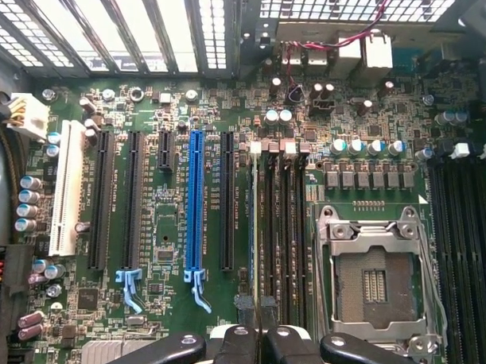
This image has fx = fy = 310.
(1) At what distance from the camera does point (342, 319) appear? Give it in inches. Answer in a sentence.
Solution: Its depth is about 7.7 in.
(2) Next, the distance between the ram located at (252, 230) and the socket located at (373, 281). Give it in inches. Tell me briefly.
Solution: About 3.4 in apart.
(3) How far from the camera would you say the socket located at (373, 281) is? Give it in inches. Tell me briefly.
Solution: Maybe 8.0 in.
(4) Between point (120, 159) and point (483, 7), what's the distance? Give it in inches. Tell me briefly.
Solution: Roughly 9.4 in.
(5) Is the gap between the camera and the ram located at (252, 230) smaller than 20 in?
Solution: Yes
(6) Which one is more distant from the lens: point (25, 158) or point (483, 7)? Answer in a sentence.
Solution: Point (25, 158) sits farther back.
